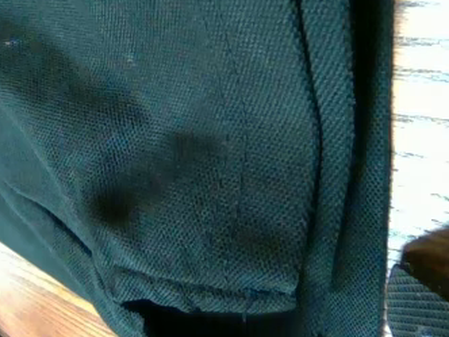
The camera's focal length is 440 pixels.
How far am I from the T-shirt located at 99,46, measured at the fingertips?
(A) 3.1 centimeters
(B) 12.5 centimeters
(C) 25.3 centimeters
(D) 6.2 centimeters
(D)
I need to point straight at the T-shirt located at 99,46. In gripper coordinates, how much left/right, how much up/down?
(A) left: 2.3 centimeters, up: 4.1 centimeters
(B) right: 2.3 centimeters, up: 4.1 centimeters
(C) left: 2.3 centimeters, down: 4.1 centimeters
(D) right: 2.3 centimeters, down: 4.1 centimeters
(A)
